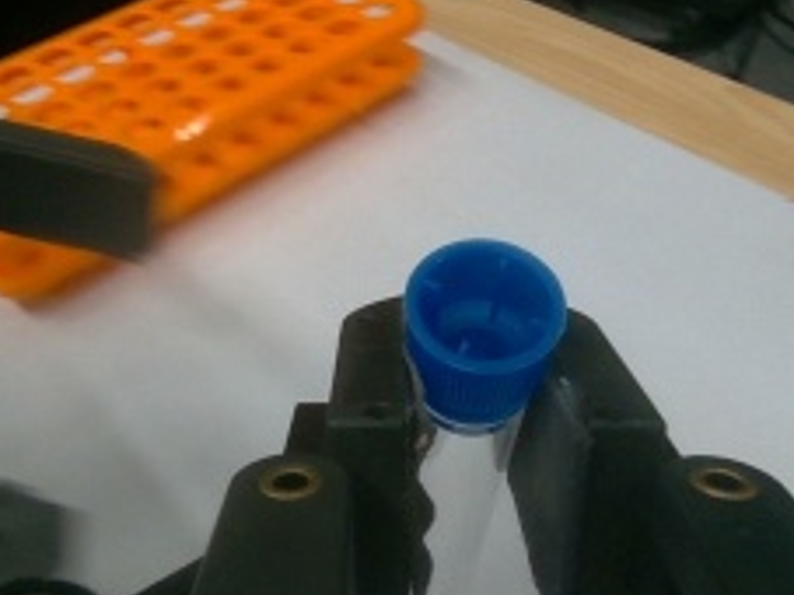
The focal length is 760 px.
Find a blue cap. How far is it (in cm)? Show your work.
Location: (484, 299)
Edge pixels: (484, 243), (484, 425)
Apparent size = 425 − 243 = 182 px
Physical size ≈ 2.1 cm
Distance from the camera = focal length × physical size ÷ apparent size = 760 × 2.1 ÷ 182 = 8.8 cm
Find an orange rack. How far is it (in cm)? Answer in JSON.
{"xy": [215, 71], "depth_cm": 35.4}
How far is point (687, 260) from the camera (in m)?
0.313
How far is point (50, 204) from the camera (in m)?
0.161
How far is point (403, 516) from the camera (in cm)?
7.7
